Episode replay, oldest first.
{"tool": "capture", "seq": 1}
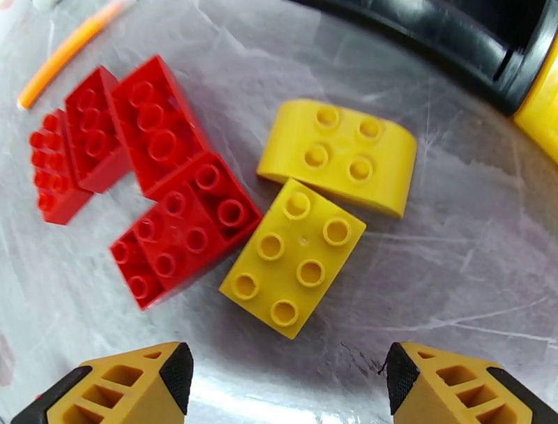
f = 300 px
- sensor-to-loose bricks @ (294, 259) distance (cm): 9.9
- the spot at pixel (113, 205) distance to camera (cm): 13.1
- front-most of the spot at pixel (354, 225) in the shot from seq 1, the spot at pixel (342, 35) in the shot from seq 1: spot at pixel (354, 225) in the shot from seq 1
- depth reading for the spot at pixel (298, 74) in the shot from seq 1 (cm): 12.9
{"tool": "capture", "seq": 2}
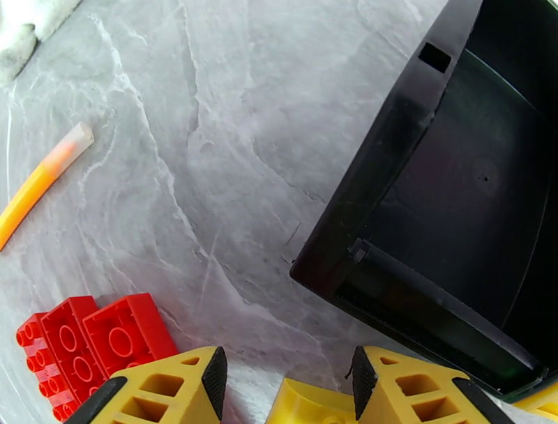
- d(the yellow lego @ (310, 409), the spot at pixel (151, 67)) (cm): 19.1
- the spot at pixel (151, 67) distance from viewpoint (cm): 14.4
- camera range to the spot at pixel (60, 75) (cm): 15.2
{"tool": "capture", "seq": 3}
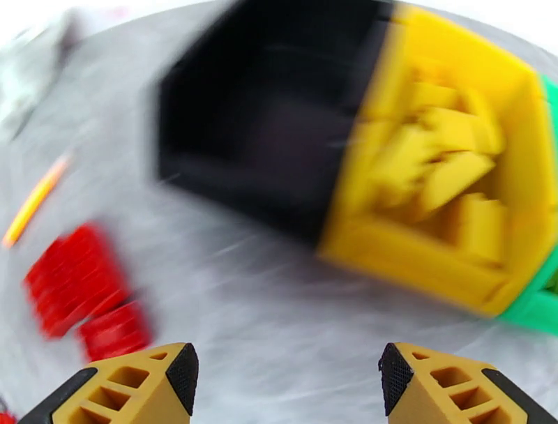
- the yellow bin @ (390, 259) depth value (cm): 14.3
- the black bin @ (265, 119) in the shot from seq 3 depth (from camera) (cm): 21.8
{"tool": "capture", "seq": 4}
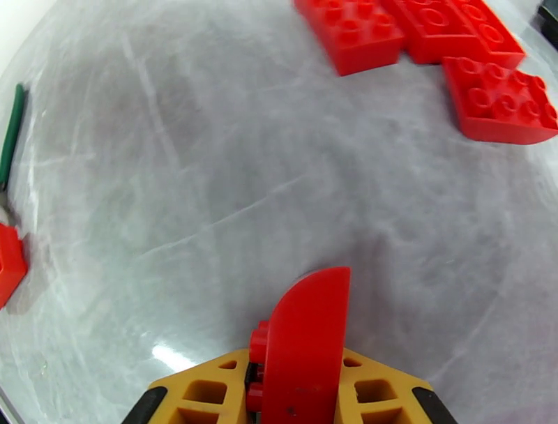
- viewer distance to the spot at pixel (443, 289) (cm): 9.5
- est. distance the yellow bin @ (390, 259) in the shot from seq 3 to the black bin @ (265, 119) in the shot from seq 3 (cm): 13.9
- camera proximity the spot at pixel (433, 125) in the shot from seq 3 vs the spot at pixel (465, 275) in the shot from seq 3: spot at pixel (465, 275) in the shot from seq 3
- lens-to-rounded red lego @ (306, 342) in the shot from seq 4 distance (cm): 6.4
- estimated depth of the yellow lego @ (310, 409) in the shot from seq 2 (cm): 9.6
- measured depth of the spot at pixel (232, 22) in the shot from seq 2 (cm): 14.6
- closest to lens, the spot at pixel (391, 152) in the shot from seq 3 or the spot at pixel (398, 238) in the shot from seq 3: spot at pixel (398, 238) in the shot from seq 3
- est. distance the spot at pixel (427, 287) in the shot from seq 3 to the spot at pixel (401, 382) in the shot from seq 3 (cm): 8.2
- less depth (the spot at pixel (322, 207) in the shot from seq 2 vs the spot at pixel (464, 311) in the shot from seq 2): spot at pixel (464, 311) in the shot from seq 2
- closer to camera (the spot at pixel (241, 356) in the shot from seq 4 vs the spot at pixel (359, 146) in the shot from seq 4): spot at pixel (241, 356) in the shot from seq 4
